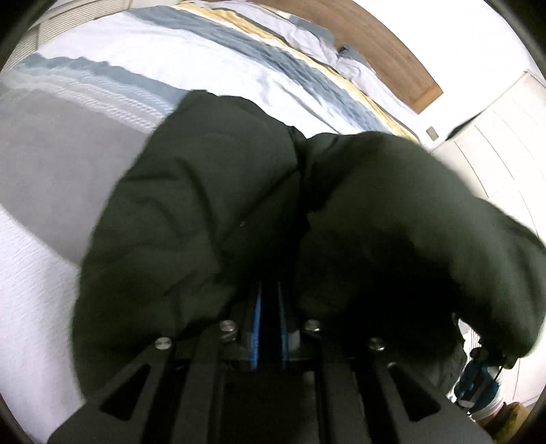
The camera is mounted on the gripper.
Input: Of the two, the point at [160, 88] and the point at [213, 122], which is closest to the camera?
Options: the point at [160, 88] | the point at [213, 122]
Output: the point at [213, 122]
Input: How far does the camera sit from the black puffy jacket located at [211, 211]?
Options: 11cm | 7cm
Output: 11cm
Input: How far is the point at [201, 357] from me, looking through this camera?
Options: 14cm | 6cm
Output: 6cm
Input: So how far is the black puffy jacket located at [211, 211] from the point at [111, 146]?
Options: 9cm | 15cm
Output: 15cm
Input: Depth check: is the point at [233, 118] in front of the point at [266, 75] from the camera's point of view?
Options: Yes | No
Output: Yes
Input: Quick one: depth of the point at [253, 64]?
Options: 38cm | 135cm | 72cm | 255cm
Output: 38cm
